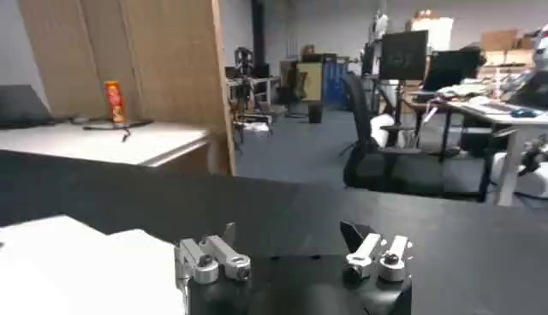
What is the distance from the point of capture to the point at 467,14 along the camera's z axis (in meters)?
5.948

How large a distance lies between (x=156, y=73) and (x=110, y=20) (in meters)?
0.409

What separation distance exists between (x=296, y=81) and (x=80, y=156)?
6.552 m

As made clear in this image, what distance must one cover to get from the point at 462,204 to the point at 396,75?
187.6 centimetres

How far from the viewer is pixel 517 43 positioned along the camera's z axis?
5185mm

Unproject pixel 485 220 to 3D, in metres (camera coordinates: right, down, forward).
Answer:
(0.352, 0.100, 0.465)

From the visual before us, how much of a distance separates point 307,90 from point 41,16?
580.7cm

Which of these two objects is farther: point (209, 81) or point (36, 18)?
point (36, 18)

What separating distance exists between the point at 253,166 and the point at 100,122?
1.910 metres

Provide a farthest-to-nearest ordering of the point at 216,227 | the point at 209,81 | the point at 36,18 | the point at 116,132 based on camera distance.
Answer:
the point at 36,18, the point at 209,81, the point at 116,132, the point at 216,227

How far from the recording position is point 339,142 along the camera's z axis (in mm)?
4131

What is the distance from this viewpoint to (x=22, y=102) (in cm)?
137.5

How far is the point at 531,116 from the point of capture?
124.1cm

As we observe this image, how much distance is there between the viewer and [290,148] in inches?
153.28

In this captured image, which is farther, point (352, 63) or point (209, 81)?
point (352, 63)

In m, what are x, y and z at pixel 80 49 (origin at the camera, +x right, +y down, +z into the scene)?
(-1.309, -0.746, 1.840)

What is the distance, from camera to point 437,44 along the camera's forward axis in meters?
5.813

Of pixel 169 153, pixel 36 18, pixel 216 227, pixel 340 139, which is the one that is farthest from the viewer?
pixel 340 139

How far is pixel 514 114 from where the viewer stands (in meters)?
1.255

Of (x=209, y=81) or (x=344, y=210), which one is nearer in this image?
(x=344, y=210)

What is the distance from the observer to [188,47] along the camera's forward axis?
1501mm

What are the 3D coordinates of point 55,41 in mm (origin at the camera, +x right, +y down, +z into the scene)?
(-1514, -818, 1890)

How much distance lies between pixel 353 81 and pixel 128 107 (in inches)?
53.57
